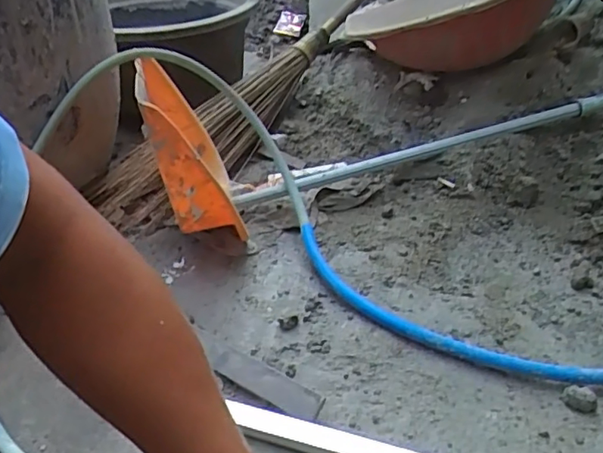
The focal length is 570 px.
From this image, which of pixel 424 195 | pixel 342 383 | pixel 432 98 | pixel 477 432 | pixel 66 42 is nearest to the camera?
pixel 477 432

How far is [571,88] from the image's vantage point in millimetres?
1117

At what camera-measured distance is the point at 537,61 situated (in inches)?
43.45

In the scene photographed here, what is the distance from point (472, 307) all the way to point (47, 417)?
0.55m

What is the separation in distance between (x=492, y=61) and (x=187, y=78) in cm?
57.6

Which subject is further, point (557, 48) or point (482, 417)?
point (557, 48)

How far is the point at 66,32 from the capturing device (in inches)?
33.15

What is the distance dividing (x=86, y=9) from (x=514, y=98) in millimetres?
744

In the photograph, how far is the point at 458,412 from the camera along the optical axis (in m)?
0.64

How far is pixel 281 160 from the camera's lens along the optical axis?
108.8cm

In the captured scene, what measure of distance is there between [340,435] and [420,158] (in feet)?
1.83

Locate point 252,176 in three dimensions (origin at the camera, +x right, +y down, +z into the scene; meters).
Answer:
(-0.097, -0.099, 1.129)

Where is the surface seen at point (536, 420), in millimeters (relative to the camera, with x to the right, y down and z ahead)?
(258, 212, 631)

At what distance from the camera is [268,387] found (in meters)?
0.66

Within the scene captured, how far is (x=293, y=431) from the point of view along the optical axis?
0.62 meters

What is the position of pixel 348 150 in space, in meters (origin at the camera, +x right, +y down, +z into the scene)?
(0.090, -0.146, 1.104)

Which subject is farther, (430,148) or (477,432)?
(430,148)

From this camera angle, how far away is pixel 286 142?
1.15 metres

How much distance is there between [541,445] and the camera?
60.5 centimetres

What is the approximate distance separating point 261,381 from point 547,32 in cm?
93.6

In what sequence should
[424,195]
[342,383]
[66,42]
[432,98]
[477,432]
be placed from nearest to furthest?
[477,432] < [342,383] < [66,42] < [424,195] < [432,98]

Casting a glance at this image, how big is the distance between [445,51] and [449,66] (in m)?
0.05

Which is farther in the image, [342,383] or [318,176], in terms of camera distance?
[318,176]
